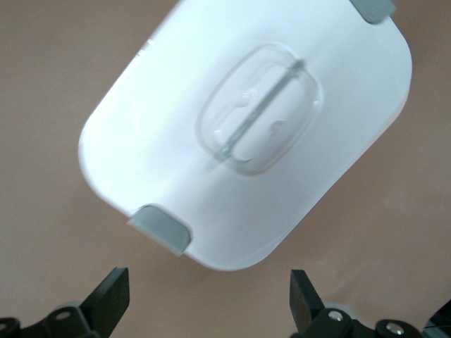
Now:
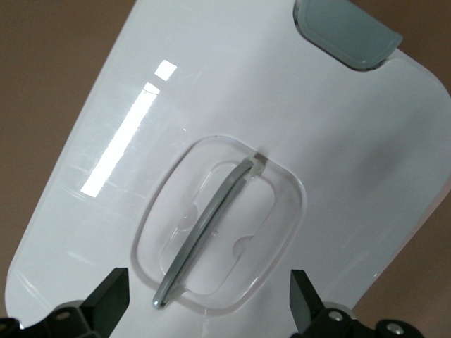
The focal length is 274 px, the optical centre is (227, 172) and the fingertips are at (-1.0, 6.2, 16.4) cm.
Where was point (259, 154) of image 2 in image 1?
[300, 64]
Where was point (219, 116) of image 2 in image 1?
[282, 30]
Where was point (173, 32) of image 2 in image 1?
out of view
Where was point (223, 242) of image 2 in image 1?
[265, 122]
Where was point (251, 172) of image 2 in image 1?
[293, 75]
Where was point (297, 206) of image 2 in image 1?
[315, 107]
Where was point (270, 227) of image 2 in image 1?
[296, 117]
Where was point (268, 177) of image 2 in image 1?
[302, 81]
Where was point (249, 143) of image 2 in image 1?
[296, 54]
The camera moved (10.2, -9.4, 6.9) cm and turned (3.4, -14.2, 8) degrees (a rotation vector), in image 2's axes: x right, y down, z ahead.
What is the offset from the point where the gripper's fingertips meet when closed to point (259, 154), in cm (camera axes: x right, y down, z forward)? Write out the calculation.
In image 1: (300, 64)
Lens distortion: small
Without the rotation = (300, 64) rotated by (-3.4, 14.2, -8) degrees = (360, 58)
Shift in x = 360 - 259 = 101 px
Pixels from centre = 360 - 227 = 133 px
Depth = (focal length * move right - pixels from centre * move ahead) / shift = (274 * 10.2 - 133 * 6.9) / 101 = (2794.8 - 917.7) / 101 = 1877.1 / 101 = 18.6 cm
Right of the camera = (x - centre x) * depth / focal length = (259 - 227) * 18.6 / 274 = 2.2 cm
Down from the camera = (y - centre y) * depth / focal length = (154 - 172) * 18.6 / 274 = -1.2 cm
Offset = (right, down, depth) - fingertips = (2.2, -1.2, 18.6) - (-1.0, 6.2, 16.4) = (3.2, -7.4, 2.2) cm
Between the fingers? no
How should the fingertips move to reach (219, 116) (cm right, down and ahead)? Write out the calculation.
In image 1: (282, 30)
Lens distortion: small
Without the rotation = (282, 30) rotated by (-3.4, 14.2, -8) degrees = (334, 29)
Shift in x = 334 - 219 = 115 px
Pixels from centre = 334 - 227 = 107 px
Depth = (focal length * move right - pixels from centre * move ahead) / shift = (274 * 10.2 - 107 * 6.9) / 115 = (2794.8 - 738.3) / 115 = 2056.5 / 115 = 17.9 cm
Right of the camera = (x - centre x) * depth / focal length = (219 - 227) * 17.9 / 274 = -0.5 cm
Down from the camera = (y - centre y) * depth / focal length = (116 - 172) * 17.9 / 274 = -3.7 cm
Offset = (right, down, depth) - fingertips = (-0.5, -3.7, 17.9) - (-1.0, 6.2, 16.4) = (0.5, -9.9, 1.5) cm
Between the fingers? no
